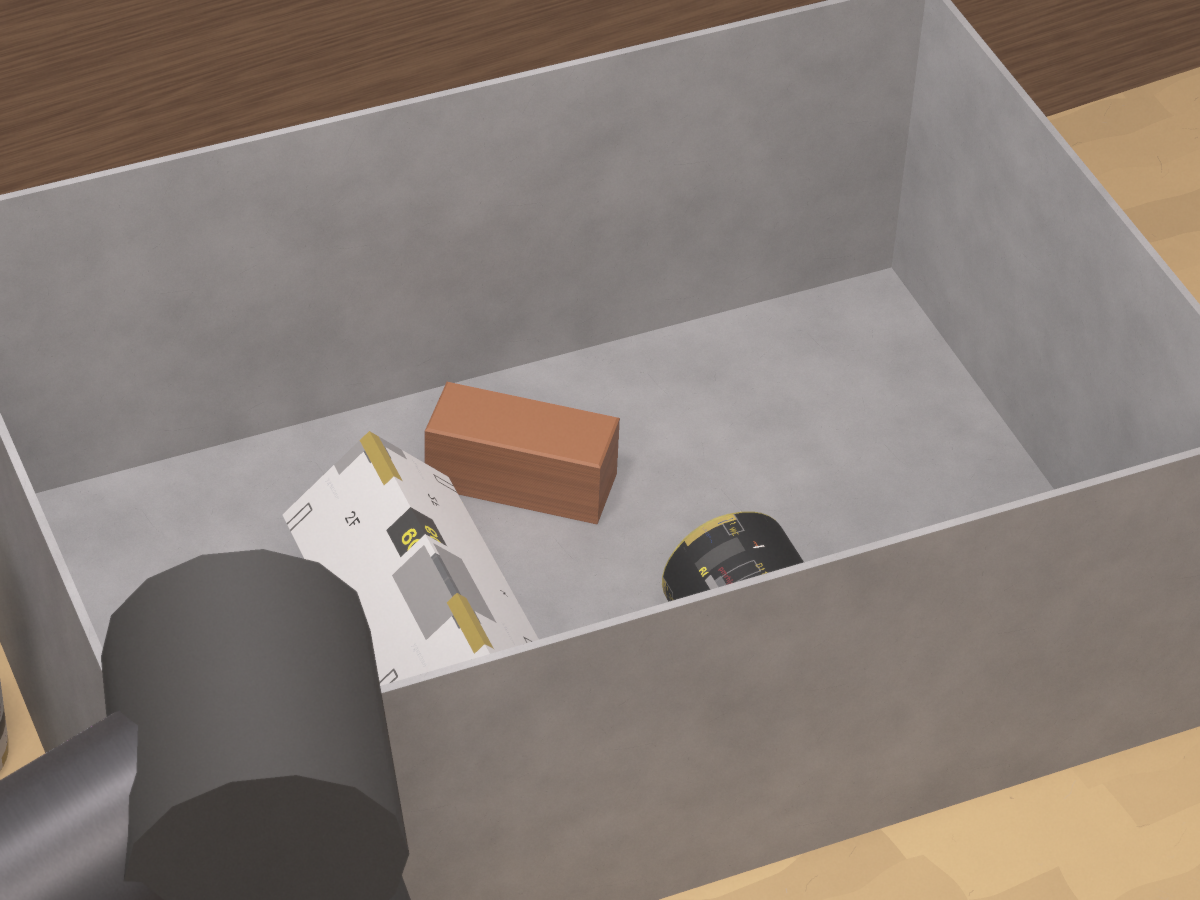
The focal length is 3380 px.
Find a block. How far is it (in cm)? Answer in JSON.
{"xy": [523, 451], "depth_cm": 189.2}
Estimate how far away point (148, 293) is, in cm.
185.4
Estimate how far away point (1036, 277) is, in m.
1.902
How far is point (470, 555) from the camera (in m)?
1.805
